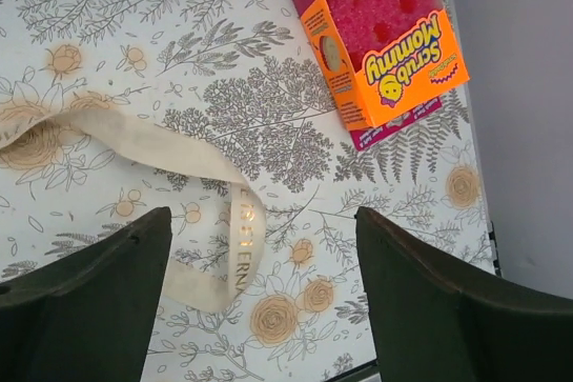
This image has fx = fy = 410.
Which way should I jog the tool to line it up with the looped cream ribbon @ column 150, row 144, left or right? That's left.
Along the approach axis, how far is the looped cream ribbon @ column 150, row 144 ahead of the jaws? Approx. 114 millimeters.
